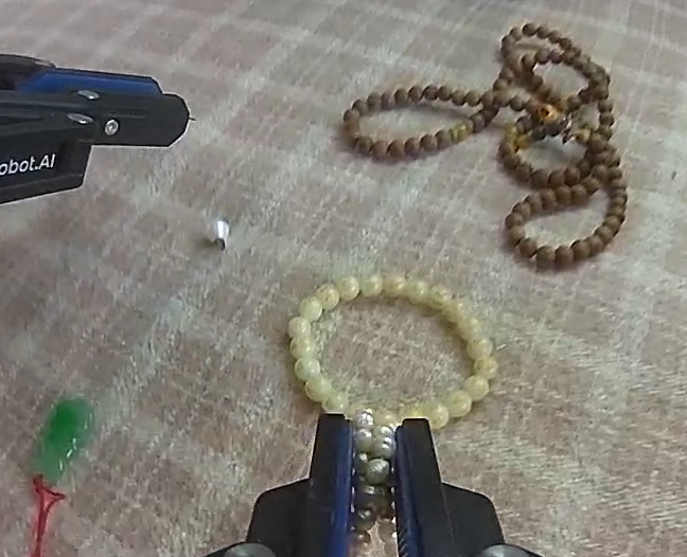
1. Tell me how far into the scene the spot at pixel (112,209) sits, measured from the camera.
about 25.1 cm
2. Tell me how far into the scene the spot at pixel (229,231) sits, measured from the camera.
about 23.8 cm
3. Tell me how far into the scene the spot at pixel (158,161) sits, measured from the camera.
about 26.6 cm
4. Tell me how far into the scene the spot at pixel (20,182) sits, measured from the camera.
about 13.9 cm
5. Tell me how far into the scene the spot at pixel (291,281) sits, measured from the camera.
about 22.2 cm
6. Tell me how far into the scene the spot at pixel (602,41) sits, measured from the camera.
about 29.7 cm
